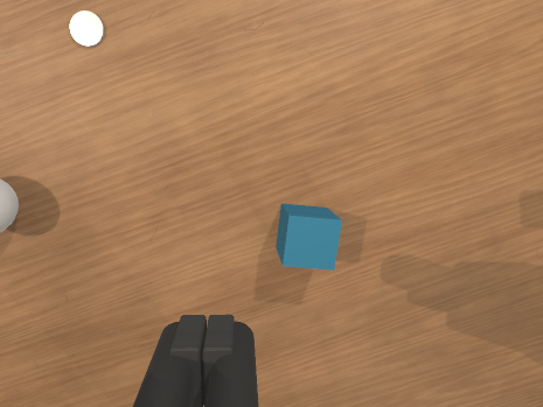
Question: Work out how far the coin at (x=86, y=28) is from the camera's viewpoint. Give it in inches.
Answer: Looks like 7.9 in.

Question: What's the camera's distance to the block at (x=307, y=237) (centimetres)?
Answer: Its depth is about 21.7 cm.

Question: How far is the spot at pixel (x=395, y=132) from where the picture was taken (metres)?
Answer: It's roughly 0.244 m from the lens.

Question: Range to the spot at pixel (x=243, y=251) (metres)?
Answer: The camera is 0.251 m from the spot at pixel (x=243, y=251).

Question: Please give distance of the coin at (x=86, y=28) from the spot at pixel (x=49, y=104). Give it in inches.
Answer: My estimate is 2.3 in.

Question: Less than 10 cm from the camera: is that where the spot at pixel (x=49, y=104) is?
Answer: no

